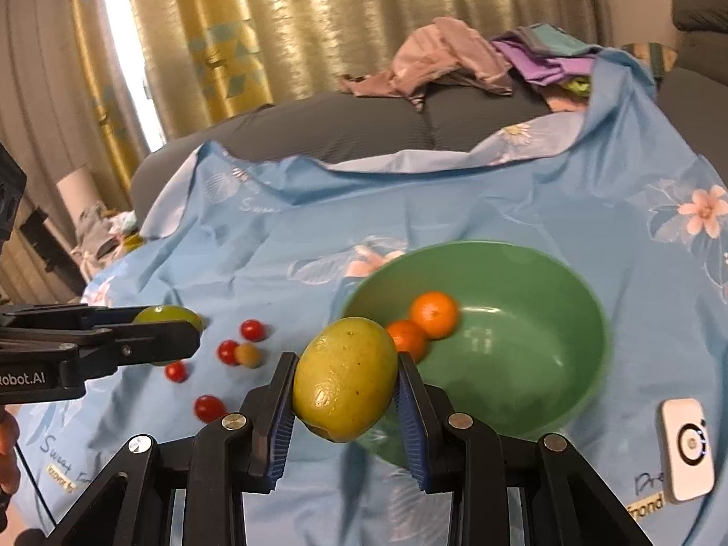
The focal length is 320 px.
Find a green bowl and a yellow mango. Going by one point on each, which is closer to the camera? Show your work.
Green bowl: at (574, 374), depth: about 19.7 cm
Yellow mango: at (344, 378), depth: about 9.3 cm
Compare the depths: 9.3 < 19.7
Answer: yellow mango
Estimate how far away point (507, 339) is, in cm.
27.0
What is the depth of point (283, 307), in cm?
39.6
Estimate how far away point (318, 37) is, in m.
0.843
